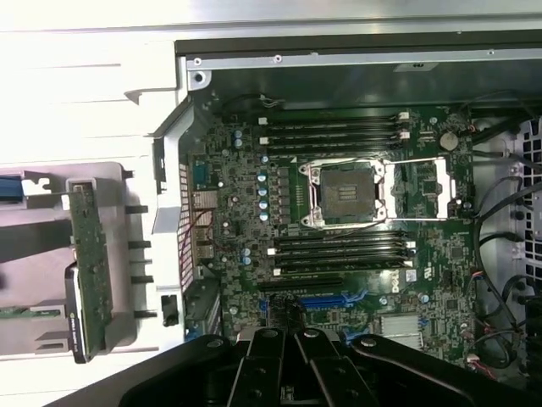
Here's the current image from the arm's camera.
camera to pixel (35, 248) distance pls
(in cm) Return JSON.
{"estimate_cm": 31.0}

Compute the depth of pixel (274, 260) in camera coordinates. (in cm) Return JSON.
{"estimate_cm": 34.6}

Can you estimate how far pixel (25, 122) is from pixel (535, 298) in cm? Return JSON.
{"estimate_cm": 56.6}

